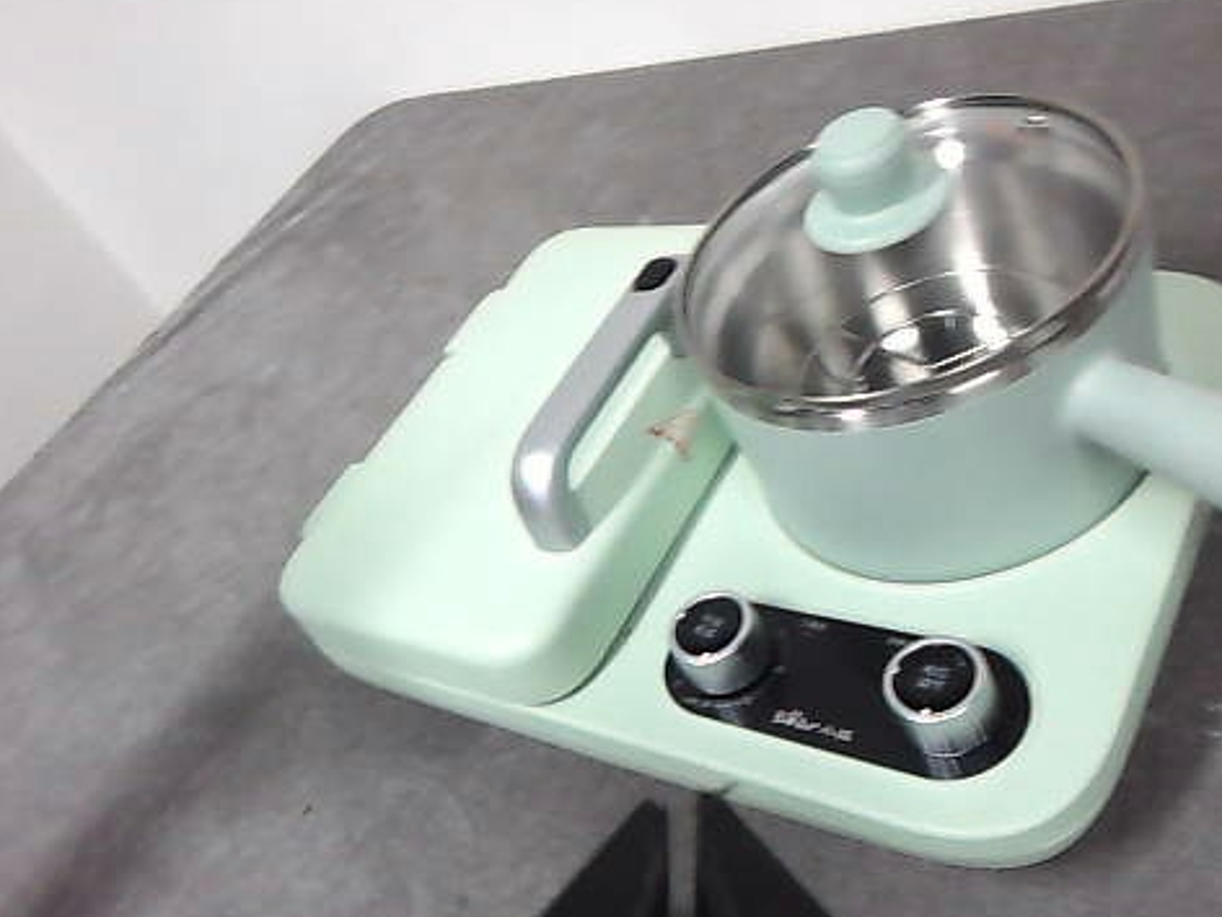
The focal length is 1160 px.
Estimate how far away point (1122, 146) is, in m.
0.363
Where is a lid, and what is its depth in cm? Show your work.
Location: (894, 275)
Opposite edges: (722, 395), (1101, 122)
Size in the image = √((1101 - 722)² + (395 - 122)²) = 467 px
Physical size ≈ 14.9 cm
Distance = focal length × physical size / size in the image = 1160 × 14.9 / 467 = 37.0 cm
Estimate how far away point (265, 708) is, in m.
0.596
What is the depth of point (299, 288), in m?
0.900
